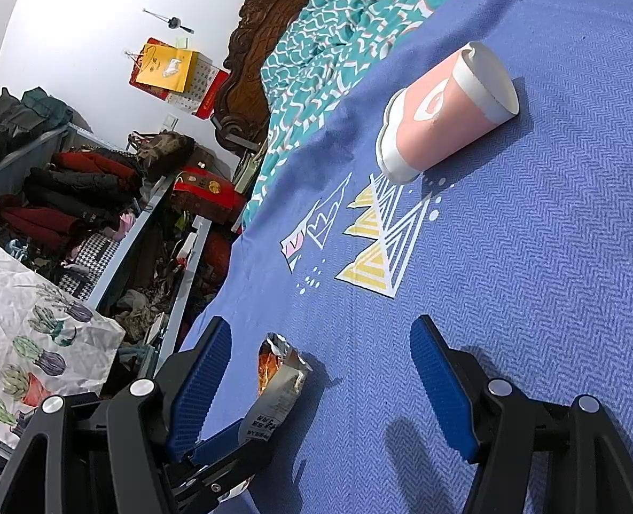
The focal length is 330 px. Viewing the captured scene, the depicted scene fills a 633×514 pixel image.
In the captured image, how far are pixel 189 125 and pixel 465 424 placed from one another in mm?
2378

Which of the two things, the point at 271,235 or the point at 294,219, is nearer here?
the point at 294,219

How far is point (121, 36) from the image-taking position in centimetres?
157.5

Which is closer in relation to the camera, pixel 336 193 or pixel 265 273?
pixel 336 193

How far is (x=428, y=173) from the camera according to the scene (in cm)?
20.6

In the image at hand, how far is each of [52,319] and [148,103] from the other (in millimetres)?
1691

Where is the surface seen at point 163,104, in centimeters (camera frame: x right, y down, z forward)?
(-106.6, -104.7, 192.4)

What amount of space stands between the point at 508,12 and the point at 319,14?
1593mm

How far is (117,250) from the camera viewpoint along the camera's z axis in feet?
4.604

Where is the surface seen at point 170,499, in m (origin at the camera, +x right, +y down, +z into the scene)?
(-0.029, 0.048, 0.047)

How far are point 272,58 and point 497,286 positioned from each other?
198.9 cm

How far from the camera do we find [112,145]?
2033 mm

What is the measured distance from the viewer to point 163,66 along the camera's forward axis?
5.720 feet

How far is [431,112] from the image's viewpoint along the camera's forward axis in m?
0.156

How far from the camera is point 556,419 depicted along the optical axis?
0.206 ft

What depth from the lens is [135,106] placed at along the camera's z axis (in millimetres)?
1901

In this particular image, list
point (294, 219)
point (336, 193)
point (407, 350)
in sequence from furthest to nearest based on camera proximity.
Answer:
1. point (294, 219)
2. point (336, 193)
3. point (407, 350)

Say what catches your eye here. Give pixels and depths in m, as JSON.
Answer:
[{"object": "paper cup", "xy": [448, 113], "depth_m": 0.147}]
